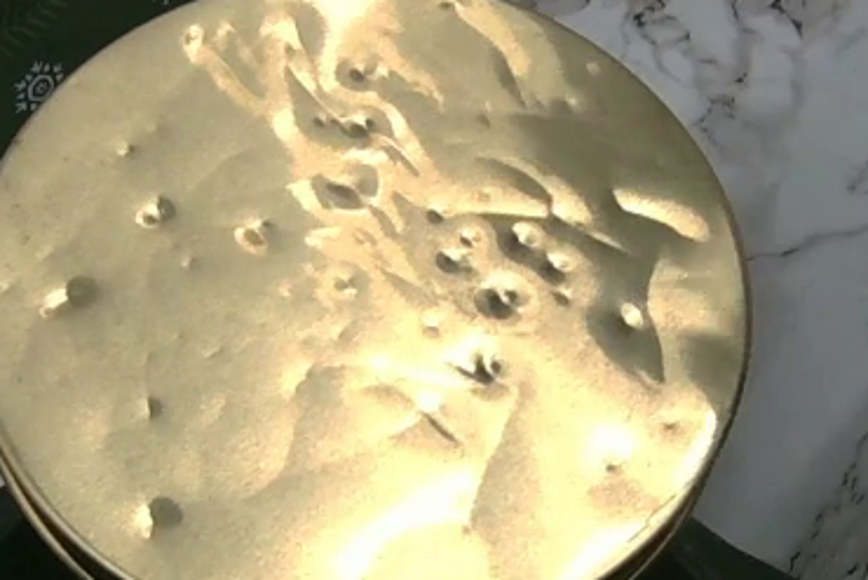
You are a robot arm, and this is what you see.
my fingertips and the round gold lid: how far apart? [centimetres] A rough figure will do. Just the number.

6

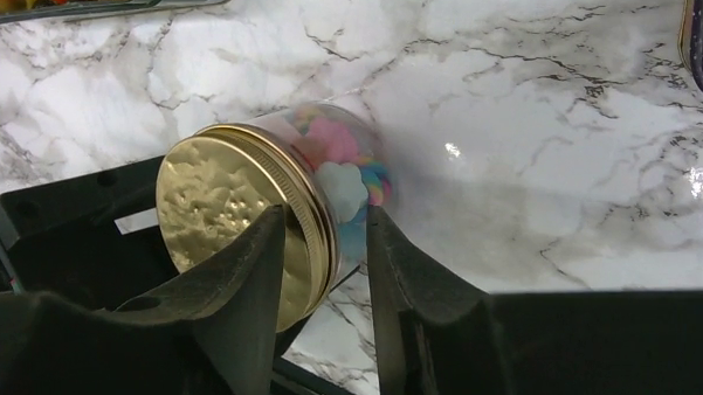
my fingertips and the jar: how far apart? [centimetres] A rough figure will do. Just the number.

3

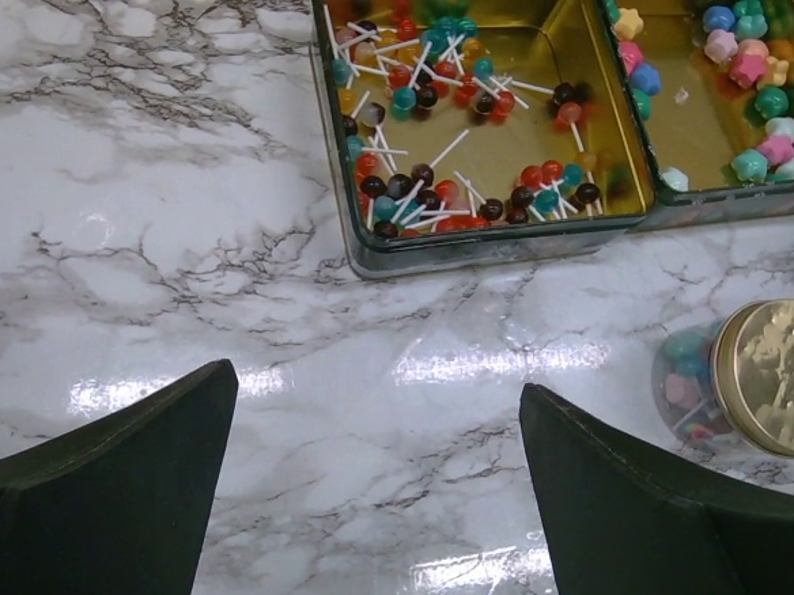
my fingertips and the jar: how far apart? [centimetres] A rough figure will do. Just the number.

21

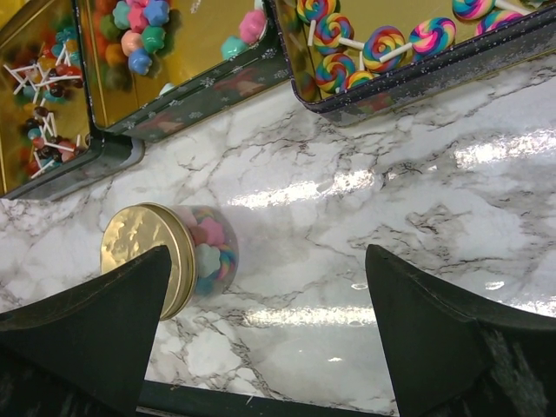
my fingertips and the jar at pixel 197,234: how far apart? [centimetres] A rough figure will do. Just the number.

10

